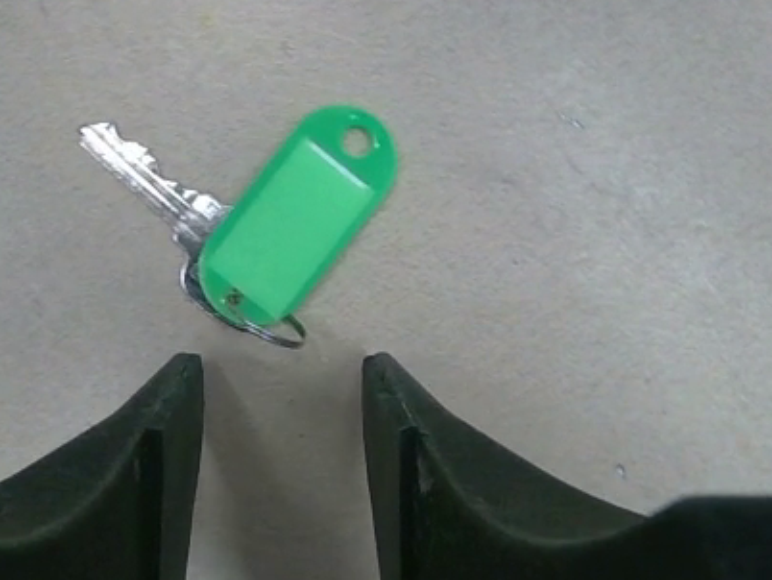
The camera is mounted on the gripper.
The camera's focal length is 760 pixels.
In a mirrored, selfie-style preview of this shot, which way from the silver key at <187, 210> is the green key at <323, 183>: left or right?
left

Would the silver key at <187, 210> be in the half of this photo touching the neighbouring image if the neighbour went on the right?
no

